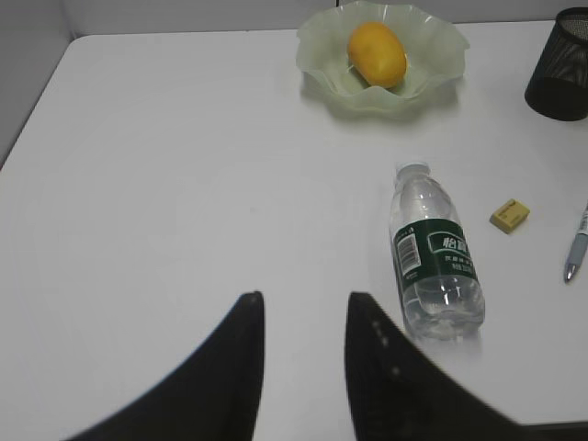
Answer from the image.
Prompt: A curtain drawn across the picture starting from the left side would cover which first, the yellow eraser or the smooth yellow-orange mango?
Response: the smooth yellow-orange mango

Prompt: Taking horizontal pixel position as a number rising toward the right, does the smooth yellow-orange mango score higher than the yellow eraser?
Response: no

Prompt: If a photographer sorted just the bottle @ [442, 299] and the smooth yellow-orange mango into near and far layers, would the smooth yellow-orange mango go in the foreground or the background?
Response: the background

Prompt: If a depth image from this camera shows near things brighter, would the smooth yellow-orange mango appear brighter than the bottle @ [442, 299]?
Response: no

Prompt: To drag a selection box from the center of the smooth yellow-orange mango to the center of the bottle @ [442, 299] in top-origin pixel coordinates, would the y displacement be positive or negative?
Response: positive

